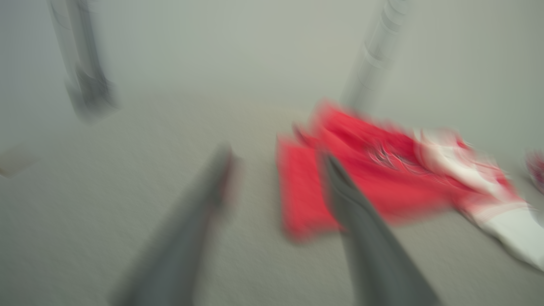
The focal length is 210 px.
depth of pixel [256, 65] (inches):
30.1
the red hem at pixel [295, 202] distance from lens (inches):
8.7
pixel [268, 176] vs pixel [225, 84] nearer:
pixel [268, 176]
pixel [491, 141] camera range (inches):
34.9
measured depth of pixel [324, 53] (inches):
29.1
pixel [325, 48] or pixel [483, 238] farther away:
pixel [325, 48]
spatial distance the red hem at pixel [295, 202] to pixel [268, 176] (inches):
2.6
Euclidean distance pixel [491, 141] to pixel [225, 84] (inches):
46.5
